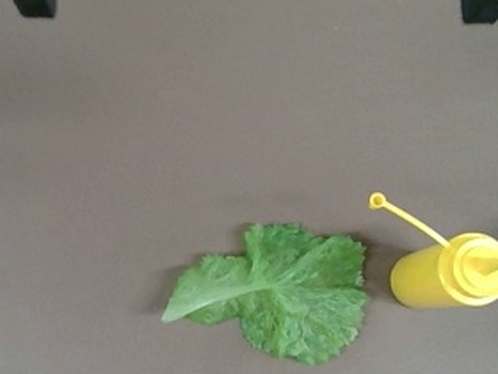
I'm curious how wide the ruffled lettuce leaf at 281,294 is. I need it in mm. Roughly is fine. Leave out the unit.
145
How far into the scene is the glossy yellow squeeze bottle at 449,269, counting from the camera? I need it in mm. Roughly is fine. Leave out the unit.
444
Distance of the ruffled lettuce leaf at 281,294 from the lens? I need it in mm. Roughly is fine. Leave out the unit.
562
